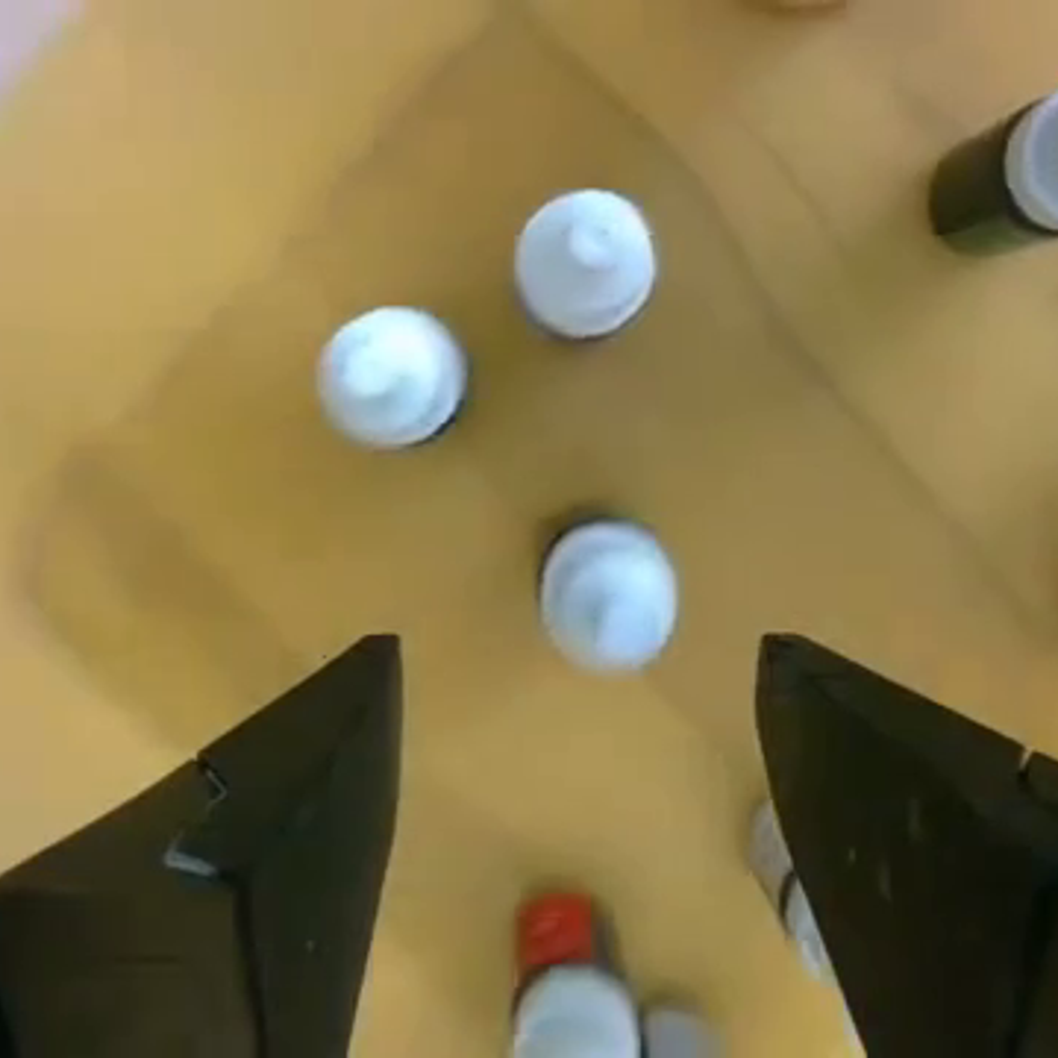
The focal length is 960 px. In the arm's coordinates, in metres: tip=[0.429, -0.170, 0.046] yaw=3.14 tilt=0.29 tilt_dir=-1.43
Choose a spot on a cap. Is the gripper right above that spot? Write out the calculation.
Cap: pixel (609, 577)
Spot straight below the gripper: (596, 666)
Offset right in the picture ~ 0.002 m
Offset up in the picture ~ 0.011 m
Picture right, in the arm's axes = (cos(yaw), sin(yaw)) = (cos(3.14), sin(3.14)) = (-1.000, 0.002)
Picture up, in the arm's axes = (-sin(yaw), cos(yaw)) = (-0.002, -1.000)
Move = offset right * picture right + offset up * picture up = 0.002 * (-1.000, 0.002) + 0.011 * (-0.002, -1.000) = (-0.002, -0.011) m
Goal = tip + move = (0.429, -0.170) + (-0.002, -0.011) = (0.427, -0.181) m
Length of the move = sqrt((-0.002)**2 + (-0.011)**2) = 0.011 m
Lined up (within 0.02 m)? 0.011 < 0.02, so yes
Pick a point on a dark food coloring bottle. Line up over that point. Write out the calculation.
Dark food coloring bottle: pixel (1047, 177)
Spot straight below the gripper: (596, 666)
Offset right in the picture ~ 0.057 m
Offset up in the picture ~ 0.062 m
Picture right, in the arm's axes = (cos(yaw), sin(yaw)) = (cos(3.14), sin(3.14)) = (-1.000, 0.002)
Picture up, in the arm's axes = (-sin(yaw), cos(yaw)) = (-0.002, -1.000)
Move = offset right * picture right + offset up * picture up = 0.057 * (-1.000, 0.002) + 0.062 * (-0.002, -1.000) = (-0.057, -0.062) m
Goal = tip + move = (0.429, -0.170) + (-0.057, -0.062) = (0.372, -0.232) m
Length of the move = sqrt((-0.057)**2 + (-0.062)**2) = 0.084 m
Already lined up (within 0.02 m)? 0.084 >= 0.02, so no
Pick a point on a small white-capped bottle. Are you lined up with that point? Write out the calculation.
Small white-capped bottle: pixel (392, 365)
Spot straight below the gripper: (596, 666)
Offset right in the picture ~ -0.024 m
Offset up in the picture ~ 0.037 m
Picture right, in the arm's axes = (cos(yaw), sin(yaw)) = (cos(3.14), sin(3.14)) = (-1.000, 0.002)
Picture up, in the arm's axes = (-sin(yaw), cos(yaw)) = (-0.002, -1.000)
Move = offset right * picture right + offset up * picture up = -0.024 * (-1.000, 0.002) + 0.037 * (-0.002, -1.000) = (0.024, -0.037) m
Goal = tip + move = (0.429, -0.170) + (0.024, -0.037) = (0.453, -0.207) m
Length of the move = sqrt(0.024**2 + (-0.037)**2) = 0.044 m
Lined up (within 0.02 m)? 0.044 >= 0.02, so no
